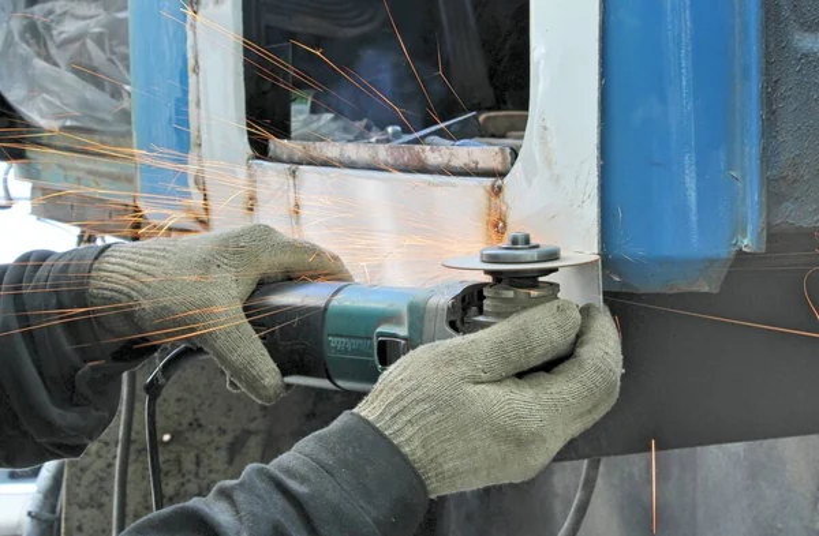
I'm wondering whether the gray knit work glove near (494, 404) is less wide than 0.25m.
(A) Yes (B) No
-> A
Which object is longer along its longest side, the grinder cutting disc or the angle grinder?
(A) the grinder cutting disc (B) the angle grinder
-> B
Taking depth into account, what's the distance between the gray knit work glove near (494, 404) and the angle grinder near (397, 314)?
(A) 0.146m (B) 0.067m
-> A
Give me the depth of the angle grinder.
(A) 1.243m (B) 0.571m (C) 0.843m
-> A
